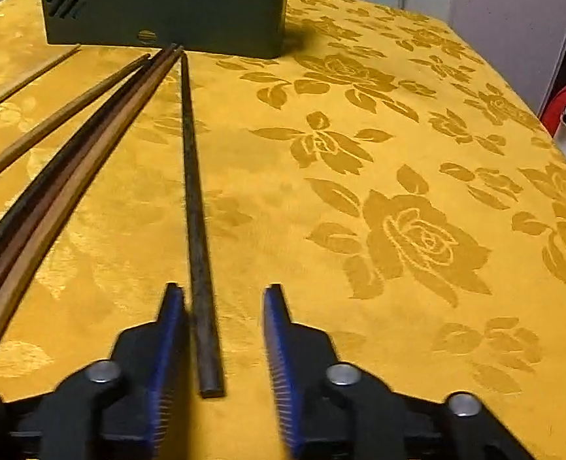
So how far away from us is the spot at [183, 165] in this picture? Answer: About 0.184 m
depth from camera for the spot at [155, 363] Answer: About 0.083 m
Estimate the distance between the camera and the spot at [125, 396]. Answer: About 0.072 m
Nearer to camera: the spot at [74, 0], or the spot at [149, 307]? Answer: The spot at [149, 307]
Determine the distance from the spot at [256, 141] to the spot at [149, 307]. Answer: About 0.111 m
